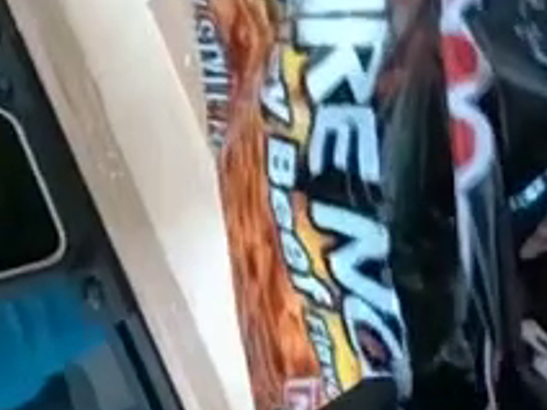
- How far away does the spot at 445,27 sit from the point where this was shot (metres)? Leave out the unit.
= 0.087
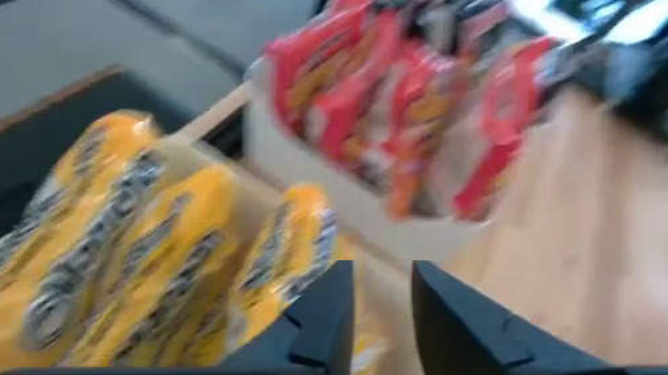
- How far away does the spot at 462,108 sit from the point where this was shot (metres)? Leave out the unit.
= 0.275
